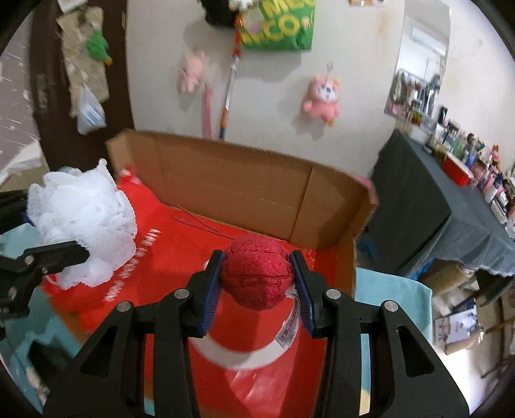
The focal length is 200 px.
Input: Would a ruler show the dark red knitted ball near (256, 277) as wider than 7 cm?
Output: no
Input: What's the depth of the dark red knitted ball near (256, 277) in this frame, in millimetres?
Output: 81 mm
